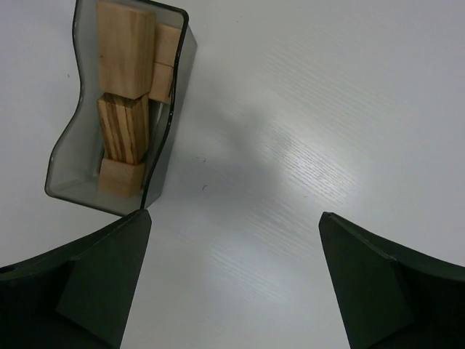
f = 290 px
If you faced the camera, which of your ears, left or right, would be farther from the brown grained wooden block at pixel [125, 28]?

Left.

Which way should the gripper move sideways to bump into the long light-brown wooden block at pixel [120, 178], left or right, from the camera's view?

Left.

